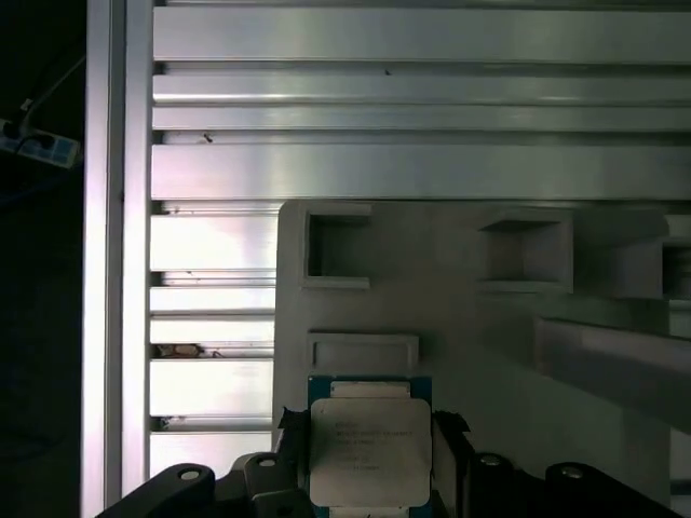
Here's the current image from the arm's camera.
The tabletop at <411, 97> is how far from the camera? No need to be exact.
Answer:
24 centimetres.
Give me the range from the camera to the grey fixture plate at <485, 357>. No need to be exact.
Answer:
23 centimetres.
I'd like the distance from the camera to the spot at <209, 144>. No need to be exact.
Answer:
24 centimetres.
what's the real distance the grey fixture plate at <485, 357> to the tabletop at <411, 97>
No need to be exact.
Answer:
15 centimetres.
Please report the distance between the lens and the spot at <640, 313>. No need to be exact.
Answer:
24 centimetres.
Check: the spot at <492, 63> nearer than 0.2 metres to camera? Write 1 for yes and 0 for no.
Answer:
0
